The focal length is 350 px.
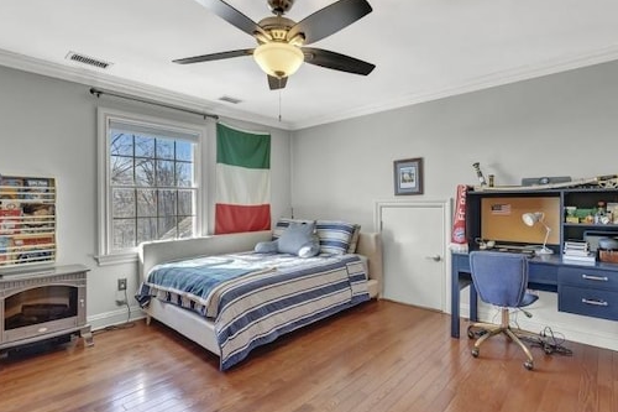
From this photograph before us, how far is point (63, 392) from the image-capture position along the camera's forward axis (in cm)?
238

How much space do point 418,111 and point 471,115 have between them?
0.62 meters

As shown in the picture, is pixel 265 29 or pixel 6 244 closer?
pixel 265 29

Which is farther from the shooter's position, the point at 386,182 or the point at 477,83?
the point at 386,182

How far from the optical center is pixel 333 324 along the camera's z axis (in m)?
3.47

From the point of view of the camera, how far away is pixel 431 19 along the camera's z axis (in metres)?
2.34

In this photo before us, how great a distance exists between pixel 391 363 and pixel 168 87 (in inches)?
136

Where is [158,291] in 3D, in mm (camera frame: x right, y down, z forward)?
(-1417, 823, 3458)

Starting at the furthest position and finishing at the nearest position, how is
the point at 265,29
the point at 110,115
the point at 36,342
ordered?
the point at 110,115, the point at 36,342, the point at 265,29

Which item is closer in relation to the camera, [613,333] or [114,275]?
[613,333]

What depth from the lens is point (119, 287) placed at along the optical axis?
3.72 m

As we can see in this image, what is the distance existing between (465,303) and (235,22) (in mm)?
3281

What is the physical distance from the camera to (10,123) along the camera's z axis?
3.17 m

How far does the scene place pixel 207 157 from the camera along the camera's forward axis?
14.5ft

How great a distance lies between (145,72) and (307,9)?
6.23 ft

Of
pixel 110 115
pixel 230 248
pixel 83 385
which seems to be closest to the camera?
pixel 83 385

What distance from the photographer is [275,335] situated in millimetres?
2889

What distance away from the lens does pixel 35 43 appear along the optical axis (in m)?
2.91

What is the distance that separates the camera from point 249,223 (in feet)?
15.8

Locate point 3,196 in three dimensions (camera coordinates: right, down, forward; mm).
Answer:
(-2472, -73, 3100)

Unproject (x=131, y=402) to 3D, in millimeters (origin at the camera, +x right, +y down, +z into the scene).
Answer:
(-1091, 1227, 2236)

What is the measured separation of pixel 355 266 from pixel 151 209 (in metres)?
2.35

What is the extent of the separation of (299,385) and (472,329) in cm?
172
